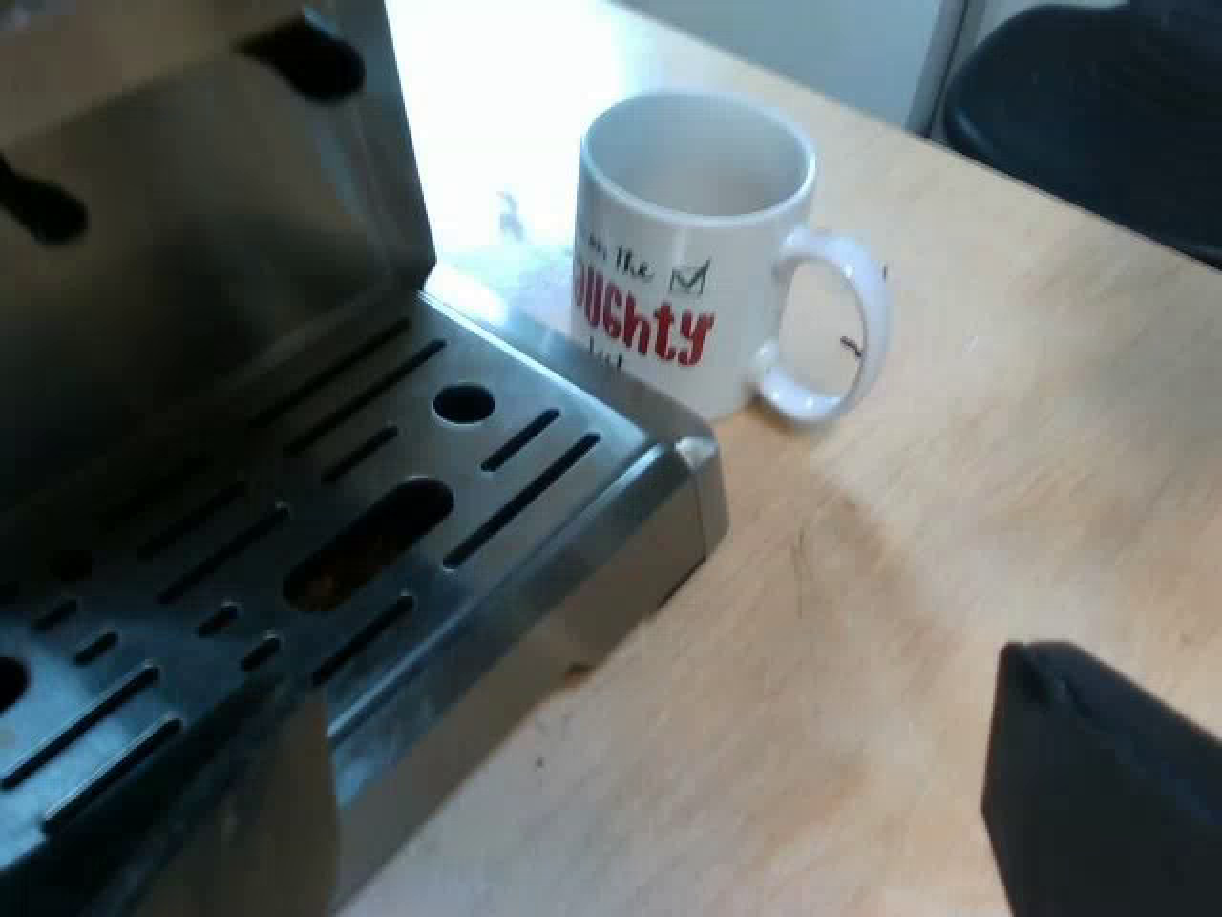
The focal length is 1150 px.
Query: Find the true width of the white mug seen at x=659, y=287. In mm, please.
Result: 103
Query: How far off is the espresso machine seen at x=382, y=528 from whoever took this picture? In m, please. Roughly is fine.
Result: 0.32
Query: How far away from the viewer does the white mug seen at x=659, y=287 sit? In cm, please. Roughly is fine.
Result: 38
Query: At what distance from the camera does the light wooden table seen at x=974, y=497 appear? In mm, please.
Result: 423
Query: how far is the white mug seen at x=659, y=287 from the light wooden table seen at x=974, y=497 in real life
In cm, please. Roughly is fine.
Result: 14
